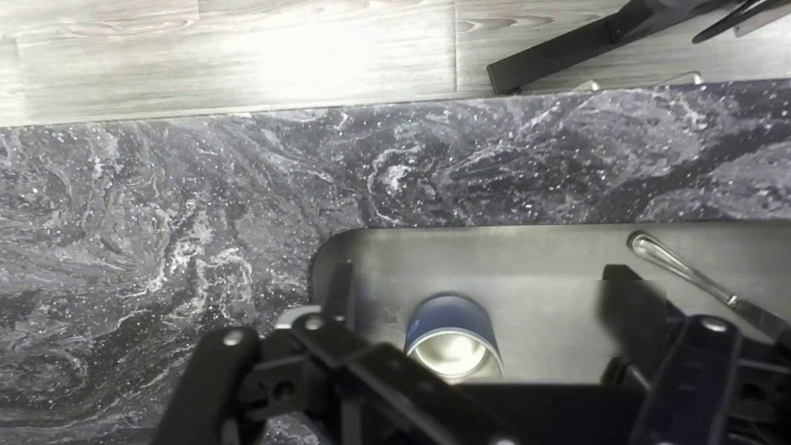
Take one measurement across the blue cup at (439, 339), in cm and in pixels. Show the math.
Real size ≈ 8.4 cm
Endpoints: (405, 344), (493, 333)
Size in the image = √((493 - 405)² + (344 - 333)²) = 89 px
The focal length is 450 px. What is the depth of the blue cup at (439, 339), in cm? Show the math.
Depth = focal length × real size / size in the image = 450 × 8.4 / 89 = 42.5 cm
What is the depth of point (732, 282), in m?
0.43
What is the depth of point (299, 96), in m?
1.08
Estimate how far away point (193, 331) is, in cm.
36.5
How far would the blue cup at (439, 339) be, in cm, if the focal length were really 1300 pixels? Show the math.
Depth = focal length × real size / size in the image = 1300 × 8.4 / 89 = 122.7 cm
